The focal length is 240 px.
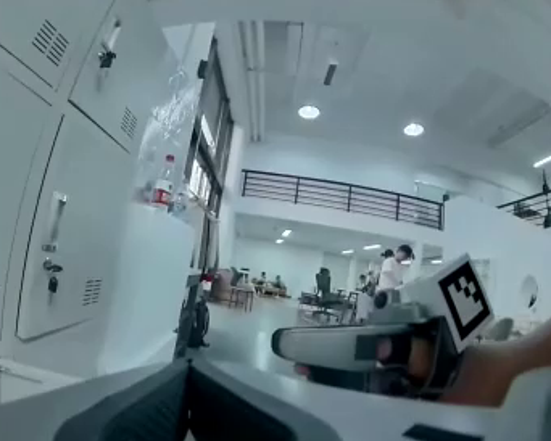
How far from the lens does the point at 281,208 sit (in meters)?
5.806

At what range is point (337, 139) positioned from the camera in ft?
21.358

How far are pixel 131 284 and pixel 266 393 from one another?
66.6 cm

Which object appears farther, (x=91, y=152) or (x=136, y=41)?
(x=136, y=41)

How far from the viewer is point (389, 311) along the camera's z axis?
0.228 metres

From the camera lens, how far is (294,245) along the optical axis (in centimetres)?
579.1

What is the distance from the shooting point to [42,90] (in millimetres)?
252

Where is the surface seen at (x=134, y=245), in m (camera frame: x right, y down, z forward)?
(-0.394, 0.070, 0.607)

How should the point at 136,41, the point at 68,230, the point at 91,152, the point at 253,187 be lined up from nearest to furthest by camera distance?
the point at 68,230
the point at 91,152
the point at 136,41
the point at 253,187

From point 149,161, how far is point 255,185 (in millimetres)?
5195

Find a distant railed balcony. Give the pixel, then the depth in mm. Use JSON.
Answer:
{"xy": [343, 195], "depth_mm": 6082}

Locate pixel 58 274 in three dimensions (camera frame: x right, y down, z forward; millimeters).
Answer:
(-402, 102, 330)

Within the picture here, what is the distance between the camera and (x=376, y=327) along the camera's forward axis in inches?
7.51

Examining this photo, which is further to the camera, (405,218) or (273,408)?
(405,218)

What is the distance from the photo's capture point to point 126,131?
20.78 inches

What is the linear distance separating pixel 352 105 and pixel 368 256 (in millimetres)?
3373

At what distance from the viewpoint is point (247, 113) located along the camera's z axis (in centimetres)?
582.0

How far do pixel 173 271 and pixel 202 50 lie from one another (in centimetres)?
257.2
